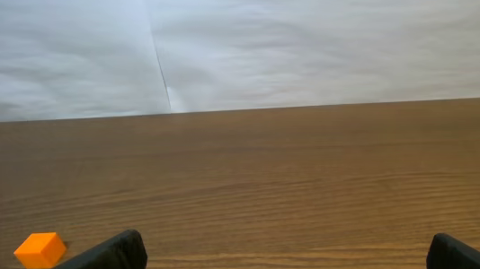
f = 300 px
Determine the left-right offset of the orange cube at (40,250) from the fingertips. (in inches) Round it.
10 in to the left.
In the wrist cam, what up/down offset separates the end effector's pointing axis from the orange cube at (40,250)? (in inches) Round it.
6 in down.
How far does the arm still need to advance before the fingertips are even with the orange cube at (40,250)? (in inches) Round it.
Approximately 6 in.
